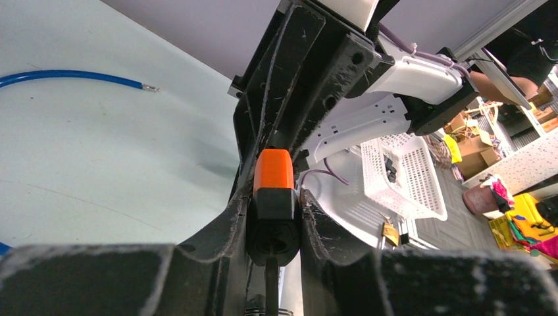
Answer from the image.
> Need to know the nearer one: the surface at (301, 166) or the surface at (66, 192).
surface at (66, 192)
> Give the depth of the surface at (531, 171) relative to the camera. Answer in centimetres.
308.3
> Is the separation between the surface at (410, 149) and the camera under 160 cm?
yes
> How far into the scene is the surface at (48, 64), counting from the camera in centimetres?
48.4
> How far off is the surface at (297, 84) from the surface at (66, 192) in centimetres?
39.9
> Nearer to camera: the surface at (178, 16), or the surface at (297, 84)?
surface at (297, 84)
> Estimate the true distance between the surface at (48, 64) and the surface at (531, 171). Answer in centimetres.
409.9
